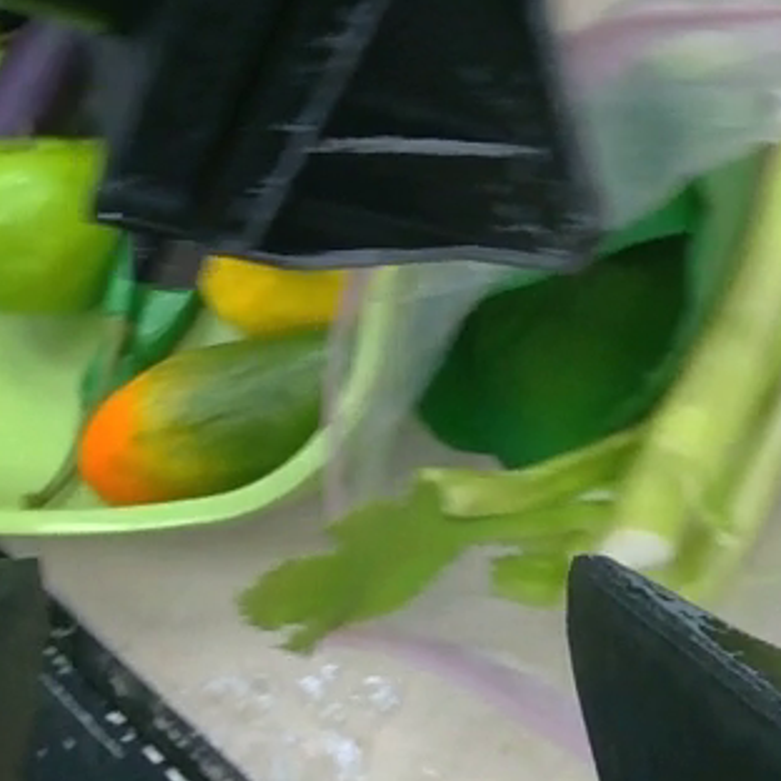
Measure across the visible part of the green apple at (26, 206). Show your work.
Real size ≈ 6.9 cm
Endpoints: (26, 138), (26, 311)
Size in the image = 311 - 138 = 173 px
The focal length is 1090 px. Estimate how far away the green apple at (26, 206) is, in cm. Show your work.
Distance = focal length × real size / size in the image = 1090 × 6.9 / 173 = 43.5 cm
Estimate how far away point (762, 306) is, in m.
0.259
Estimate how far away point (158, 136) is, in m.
0.134
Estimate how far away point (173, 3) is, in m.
0.123
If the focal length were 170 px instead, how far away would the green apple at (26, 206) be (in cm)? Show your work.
Distance = focal length × real size / size in the image = 170 × 6.9 / 173 = 6.8 cm
